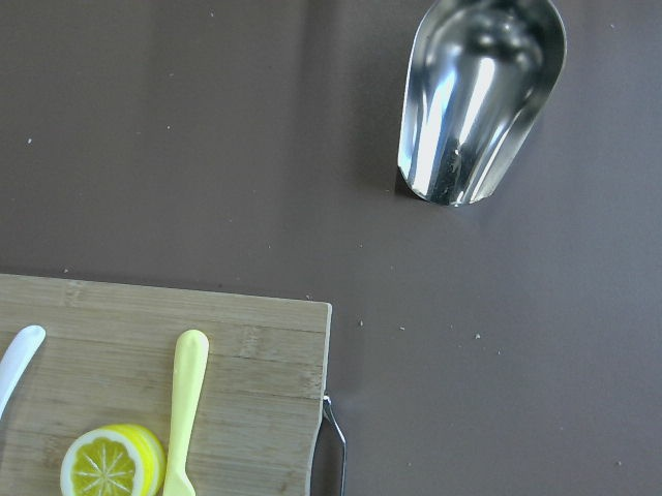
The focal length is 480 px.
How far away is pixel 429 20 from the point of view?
12.42 inches

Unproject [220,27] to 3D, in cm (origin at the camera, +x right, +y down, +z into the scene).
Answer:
(-8.7, -17.1, 37.2)

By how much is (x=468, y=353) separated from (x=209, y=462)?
7.46 inches

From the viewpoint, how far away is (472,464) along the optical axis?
32.1 cm

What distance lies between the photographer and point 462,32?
32.5cm

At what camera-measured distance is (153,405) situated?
328mm

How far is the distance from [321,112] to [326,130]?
15mm

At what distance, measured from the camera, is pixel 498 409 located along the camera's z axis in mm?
323

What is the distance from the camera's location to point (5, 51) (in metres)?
0.386

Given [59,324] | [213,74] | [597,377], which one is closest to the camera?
[597,377]

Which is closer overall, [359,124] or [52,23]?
[359,124]

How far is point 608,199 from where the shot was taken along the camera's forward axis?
331mm

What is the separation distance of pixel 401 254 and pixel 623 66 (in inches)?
8.18

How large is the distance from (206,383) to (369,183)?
7.13 inches

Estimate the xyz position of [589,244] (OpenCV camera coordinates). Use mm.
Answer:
(177, -1, 329)

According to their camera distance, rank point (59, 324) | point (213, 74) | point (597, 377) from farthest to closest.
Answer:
point (213, 74) > point (59, 324) > point (597, 377)

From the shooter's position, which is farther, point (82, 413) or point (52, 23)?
point (52, 23)

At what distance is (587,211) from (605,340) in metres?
0.089

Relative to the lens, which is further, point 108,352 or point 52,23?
point 52,23

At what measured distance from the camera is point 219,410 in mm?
324

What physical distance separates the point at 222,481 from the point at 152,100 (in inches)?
11.11

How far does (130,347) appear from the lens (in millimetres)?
334

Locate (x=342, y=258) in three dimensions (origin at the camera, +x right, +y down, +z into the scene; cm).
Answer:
(0.8, 0.9, 34.4)
